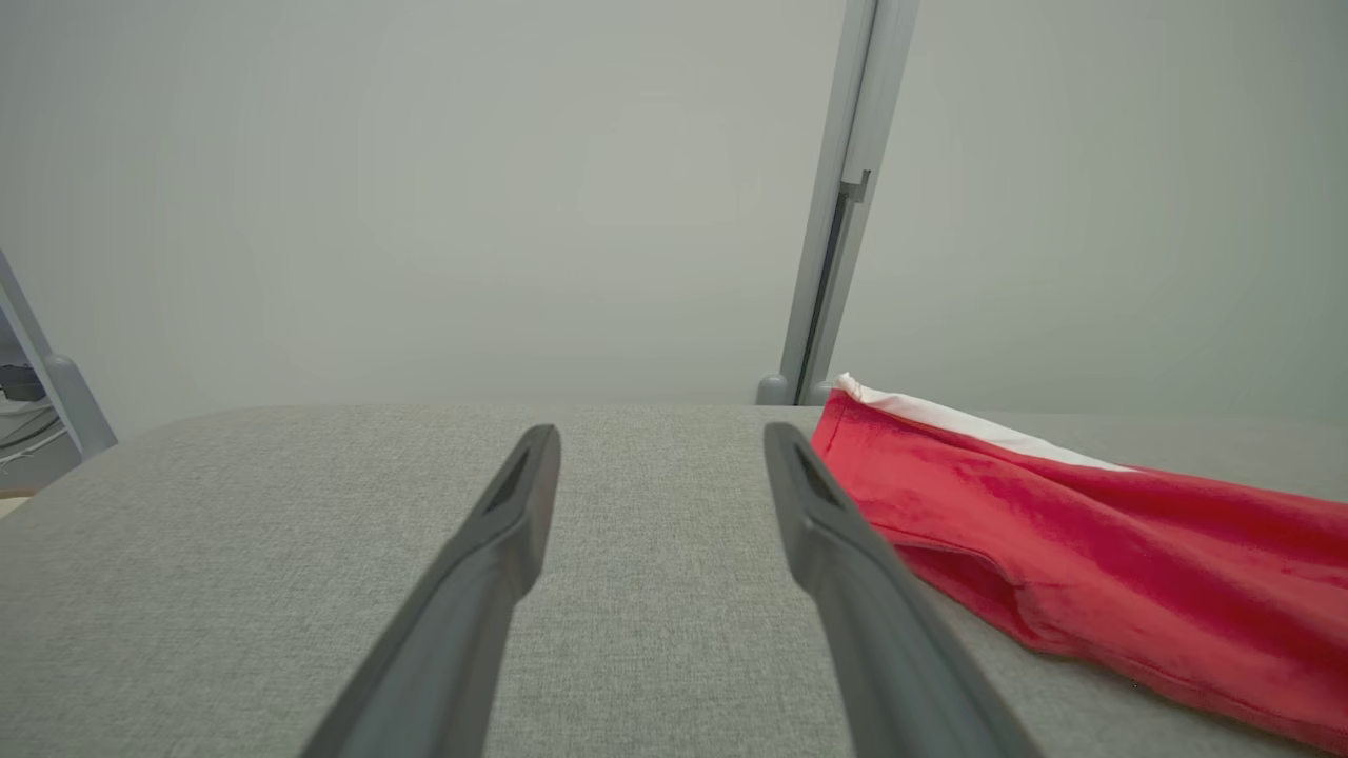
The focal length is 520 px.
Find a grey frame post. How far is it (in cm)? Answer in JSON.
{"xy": [864, 66], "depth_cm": 53.4}
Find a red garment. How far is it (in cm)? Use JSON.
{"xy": [1163, 575], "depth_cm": 20.7}
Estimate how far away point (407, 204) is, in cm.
58.1
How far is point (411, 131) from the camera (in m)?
0.544
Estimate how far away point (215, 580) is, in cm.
21.7
